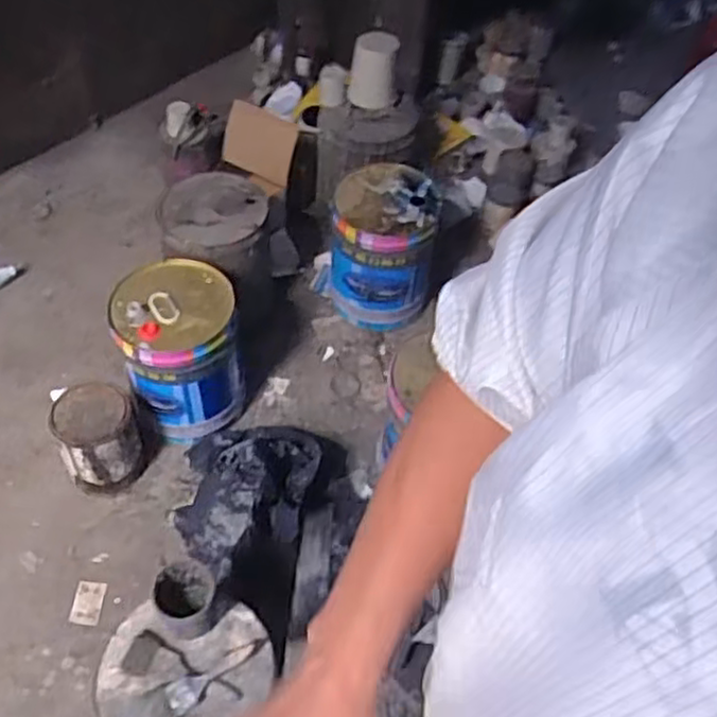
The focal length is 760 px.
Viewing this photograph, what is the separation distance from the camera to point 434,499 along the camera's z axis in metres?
0.483

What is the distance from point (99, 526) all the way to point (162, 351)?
396 mm

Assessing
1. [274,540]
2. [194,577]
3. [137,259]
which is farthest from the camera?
[137,259]

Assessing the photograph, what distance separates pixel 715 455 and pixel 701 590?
4.4cm

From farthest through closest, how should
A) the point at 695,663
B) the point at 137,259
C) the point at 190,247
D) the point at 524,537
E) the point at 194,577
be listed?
1. the point at 137,259
2. the point at 190,247
3. the point at 194,577
4. the point at 524,537
5. the point at 695,663

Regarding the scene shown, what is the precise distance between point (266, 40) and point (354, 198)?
102.4cm

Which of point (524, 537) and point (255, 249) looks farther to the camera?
point (255, 249)

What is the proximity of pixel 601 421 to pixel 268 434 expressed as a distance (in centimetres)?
132.6

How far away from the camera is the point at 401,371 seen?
1.453 m

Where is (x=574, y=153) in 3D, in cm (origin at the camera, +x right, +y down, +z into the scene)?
(63.9, -60.9, 226.2)

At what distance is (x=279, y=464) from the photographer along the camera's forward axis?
1.477 m

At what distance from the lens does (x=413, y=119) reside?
2.019 meters

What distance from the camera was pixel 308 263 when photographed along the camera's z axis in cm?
204.6

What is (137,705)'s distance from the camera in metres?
1.080

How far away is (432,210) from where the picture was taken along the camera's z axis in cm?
174.8

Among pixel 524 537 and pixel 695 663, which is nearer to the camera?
pixel 695 663

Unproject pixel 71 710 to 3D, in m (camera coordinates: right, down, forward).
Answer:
(-0.508, 0.621, 1.361)

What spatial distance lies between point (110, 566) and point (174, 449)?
285 millimetres

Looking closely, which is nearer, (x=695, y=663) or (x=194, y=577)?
(x=695, y=663)

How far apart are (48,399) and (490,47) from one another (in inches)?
67.37

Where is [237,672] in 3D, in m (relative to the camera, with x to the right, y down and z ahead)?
(-0.176, 0.453, 1.116)

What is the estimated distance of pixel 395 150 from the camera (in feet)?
6.545

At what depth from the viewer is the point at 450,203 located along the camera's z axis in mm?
2134
